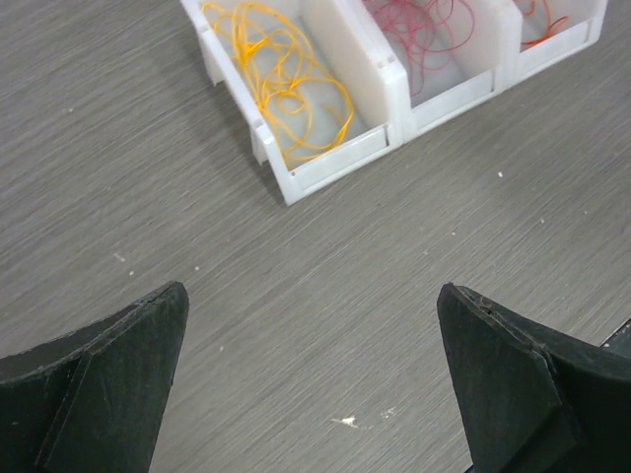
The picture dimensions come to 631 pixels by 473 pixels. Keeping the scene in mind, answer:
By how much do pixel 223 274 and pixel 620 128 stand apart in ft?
1.442

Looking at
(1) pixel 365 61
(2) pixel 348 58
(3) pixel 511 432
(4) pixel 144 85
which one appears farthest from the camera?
(4) pixel 144 85

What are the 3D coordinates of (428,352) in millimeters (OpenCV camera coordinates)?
(103, 106, 386)

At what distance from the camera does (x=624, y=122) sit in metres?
0.445

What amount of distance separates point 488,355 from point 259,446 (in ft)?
1.013

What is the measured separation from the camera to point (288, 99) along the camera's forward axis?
41.0 cm

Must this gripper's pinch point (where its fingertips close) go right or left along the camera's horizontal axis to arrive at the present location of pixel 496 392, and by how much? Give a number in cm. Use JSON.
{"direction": "right", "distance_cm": 4.3}

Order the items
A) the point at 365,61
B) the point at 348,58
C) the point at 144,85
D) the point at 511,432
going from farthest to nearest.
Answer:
the point at 144,85 > the point at 348,58 > the point at 365,61 > the point at 511,432

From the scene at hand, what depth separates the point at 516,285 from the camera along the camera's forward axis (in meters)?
0.404

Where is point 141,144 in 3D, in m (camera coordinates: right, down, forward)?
(-0.159, -0.085, 0.394)

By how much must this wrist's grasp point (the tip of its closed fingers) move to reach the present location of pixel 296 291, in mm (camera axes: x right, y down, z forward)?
(-18, 31, 235)

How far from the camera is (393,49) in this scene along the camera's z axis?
43.0 cm

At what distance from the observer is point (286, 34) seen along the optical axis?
0.420 meters

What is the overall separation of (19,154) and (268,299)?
0.256m

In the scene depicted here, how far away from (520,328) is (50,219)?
0.396 meters

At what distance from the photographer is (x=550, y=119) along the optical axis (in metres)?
0.437

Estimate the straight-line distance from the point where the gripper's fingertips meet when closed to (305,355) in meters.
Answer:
0.243

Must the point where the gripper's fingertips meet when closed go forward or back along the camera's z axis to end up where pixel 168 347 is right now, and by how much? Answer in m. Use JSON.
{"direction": "back", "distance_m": 0.021}

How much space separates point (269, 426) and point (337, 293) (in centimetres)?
12.8

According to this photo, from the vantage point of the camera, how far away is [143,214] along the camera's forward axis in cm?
38.4

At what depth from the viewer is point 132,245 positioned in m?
0.379

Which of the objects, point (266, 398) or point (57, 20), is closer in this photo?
point (266, 398)

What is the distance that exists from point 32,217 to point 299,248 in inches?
9.22

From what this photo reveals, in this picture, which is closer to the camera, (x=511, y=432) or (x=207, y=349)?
(x=511, y=432)

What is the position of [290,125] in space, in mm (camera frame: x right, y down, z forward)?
(-24, -105, 406)

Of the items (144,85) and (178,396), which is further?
(144,85)

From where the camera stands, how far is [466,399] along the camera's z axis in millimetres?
121
